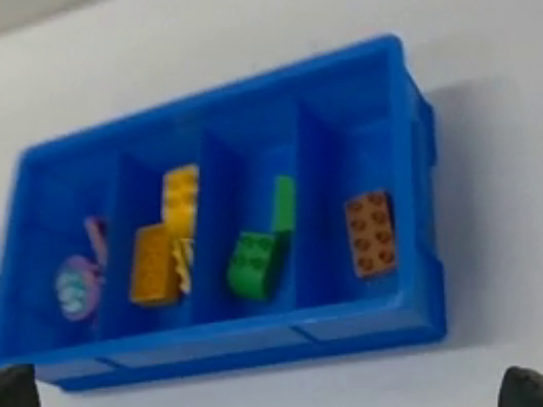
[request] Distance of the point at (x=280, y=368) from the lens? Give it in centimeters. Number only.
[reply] 57.7
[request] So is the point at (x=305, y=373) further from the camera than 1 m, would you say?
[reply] No
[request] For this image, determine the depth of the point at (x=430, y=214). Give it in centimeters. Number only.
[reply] 54.9
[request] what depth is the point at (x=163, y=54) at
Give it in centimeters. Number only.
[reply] 79.3
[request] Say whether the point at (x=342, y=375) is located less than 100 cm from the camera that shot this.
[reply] Yes
